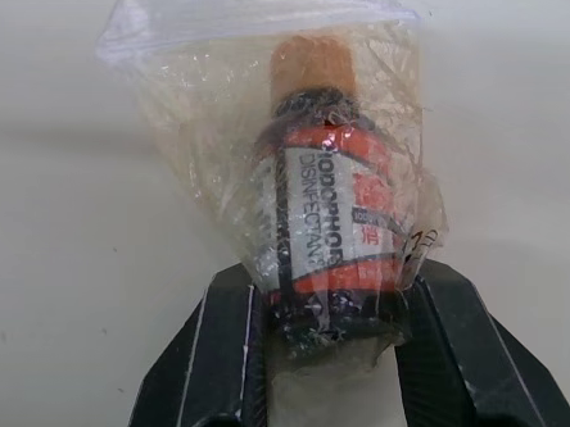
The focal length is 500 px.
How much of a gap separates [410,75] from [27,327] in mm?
101

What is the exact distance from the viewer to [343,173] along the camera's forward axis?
0.269 feet

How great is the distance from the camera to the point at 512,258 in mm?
104

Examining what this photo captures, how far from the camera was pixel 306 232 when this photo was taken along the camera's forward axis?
0.255 ft

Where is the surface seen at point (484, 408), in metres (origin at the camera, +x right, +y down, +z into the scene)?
(0.024, 0.023, 0.058)

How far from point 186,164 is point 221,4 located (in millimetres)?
44

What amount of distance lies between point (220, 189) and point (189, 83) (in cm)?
2.7

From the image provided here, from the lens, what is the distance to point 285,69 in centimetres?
10.3

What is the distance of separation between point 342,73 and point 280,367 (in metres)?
0.058

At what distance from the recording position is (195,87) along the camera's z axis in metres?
0.110

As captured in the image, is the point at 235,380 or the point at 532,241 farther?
the point at 532,241

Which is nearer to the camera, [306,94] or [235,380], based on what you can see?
[235,380]

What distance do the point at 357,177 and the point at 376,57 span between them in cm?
4.4

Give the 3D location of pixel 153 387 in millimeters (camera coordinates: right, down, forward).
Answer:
(-17, 22, 61)

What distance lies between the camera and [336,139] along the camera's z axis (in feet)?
0.280

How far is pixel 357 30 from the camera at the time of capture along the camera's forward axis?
0.118m

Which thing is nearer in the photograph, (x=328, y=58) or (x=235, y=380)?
(x=235, y=380)

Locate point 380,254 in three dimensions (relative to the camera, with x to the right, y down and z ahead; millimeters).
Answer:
(15, 6, 77)

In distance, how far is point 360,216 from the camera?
7.9cm

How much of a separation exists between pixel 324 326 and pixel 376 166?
0.029 m

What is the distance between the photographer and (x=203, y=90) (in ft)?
0.358
